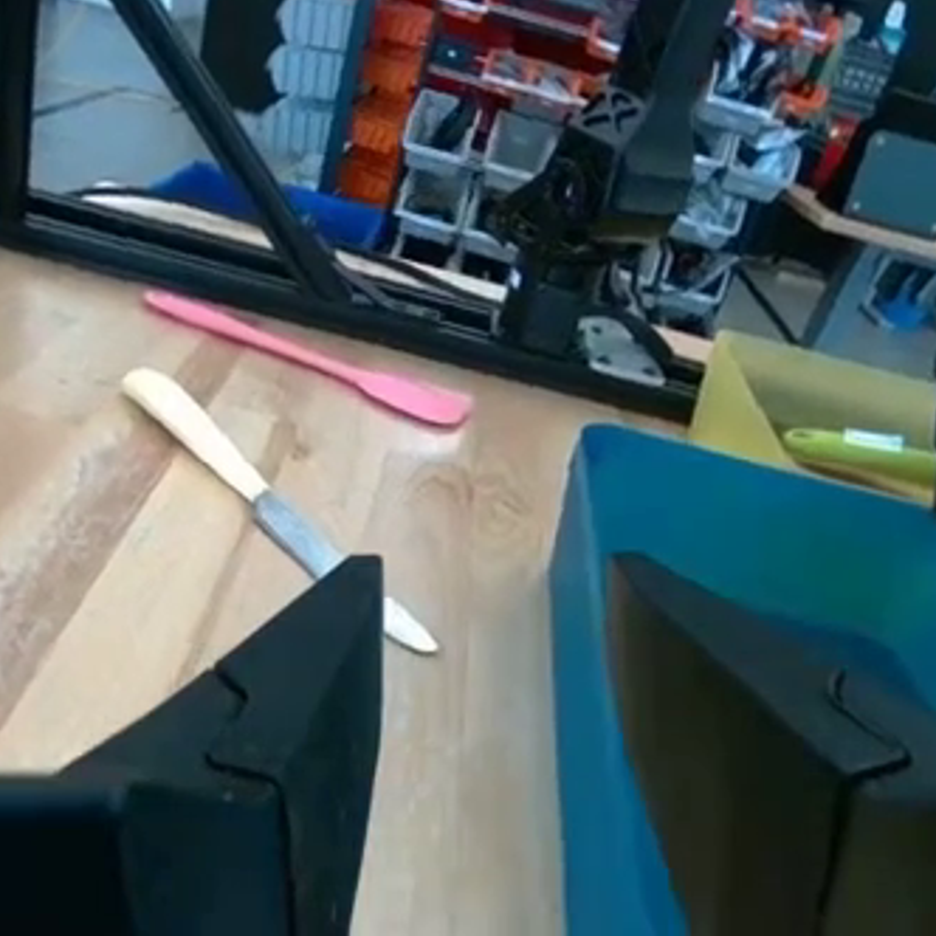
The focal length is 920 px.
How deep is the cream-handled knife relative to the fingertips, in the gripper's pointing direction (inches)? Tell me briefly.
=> Around 13.0 in to go.
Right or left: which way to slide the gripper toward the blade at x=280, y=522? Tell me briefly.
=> The answer is left.
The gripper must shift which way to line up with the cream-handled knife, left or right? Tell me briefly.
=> left
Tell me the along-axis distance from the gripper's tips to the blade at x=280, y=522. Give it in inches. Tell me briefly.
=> About 9.9 in.
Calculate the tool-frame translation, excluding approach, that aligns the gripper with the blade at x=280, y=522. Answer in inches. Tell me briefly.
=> Shift 2.5 in to the left and 4.5 in down.
